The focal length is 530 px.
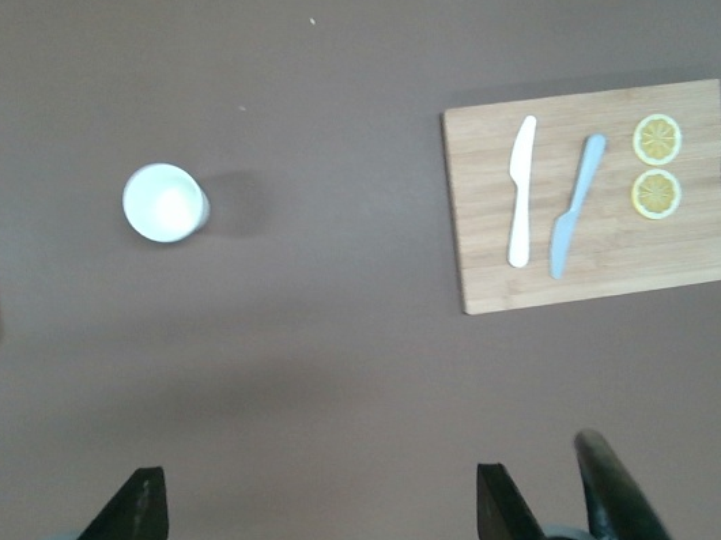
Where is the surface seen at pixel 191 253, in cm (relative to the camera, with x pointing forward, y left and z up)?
(60.9, 19.7, 1.9)

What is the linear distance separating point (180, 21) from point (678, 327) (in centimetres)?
69.5

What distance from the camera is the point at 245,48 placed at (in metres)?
0.597

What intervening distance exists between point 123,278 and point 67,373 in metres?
0.132

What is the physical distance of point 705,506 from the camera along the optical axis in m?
0.671

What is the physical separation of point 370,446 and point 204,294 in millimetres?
271

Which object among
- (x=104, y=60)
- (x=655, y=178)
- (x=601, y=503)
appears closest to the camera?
(x=601, y=503)

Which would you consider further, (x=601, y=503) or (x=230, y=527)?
(x=230, y=527)

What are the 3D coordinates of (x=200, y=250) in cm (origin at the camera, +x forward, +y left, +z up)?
(61.0, 18.6, 2.2)

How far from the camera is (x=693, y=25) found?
2.056ft

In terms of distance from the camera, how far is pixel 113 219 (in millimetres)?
601

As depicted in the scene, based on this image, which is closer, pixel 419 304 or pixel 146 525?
pixel 146 525

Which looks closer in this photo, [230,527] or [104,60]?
[104,60]

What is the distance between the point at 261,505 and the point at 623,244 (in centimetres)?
54.2

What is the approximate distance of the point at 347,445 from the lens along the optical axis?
636 millimetres

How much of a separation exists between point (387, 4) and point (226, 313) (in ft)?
1.313

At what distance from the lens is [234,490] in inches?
24.84

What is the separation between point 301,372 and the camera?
2.056 ft

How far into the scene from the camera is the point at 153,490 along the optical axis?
13.7 centimetres

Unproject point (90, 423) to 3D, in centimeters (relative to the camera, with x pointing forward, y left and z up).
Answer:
(61.4, 32.1, -18.3)

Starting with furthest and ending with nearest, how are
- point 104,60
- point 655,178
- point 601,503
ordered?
point 655,178 → point 104,60 → point 601,503

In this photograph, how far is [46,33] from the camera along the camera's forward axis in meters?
0.582

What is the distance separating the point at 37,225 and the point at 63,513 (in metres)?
0.346
